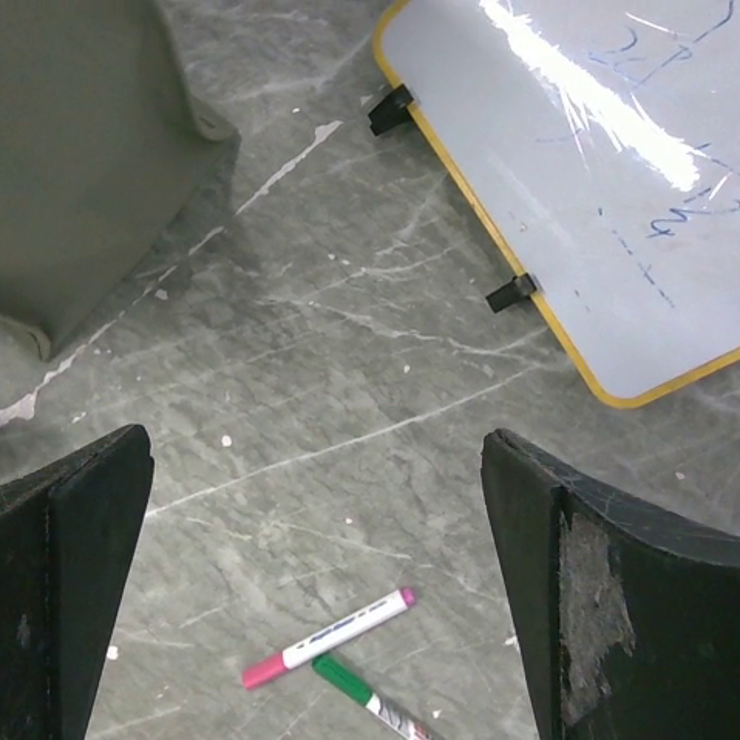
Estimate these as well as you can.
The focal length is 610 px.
Determine if the whiteboard at pixel (631,141) is positioned left of the end effector. Return a boolean.
false
How far left/right must the TCP travel to sit in line with the pink-tipped marker at pixel (400,600)?
4.2 centimeters right, roughly.
Along the line the hand is pointing, how far ahead of the fingertips does the green marker at pixel (329,669) lie?
Roughly 1.3 centimeters ahead of the tips.
How far ahead of the fingertips is the pink-tipped marker at pixel (400,600), measured along the gripper's pointing direction?
About 4.8 centimeters, forward only.
how much further forward from the gripper tips to the whiteboard at pixel (631,141)
Looks like 23.3 centimeters.
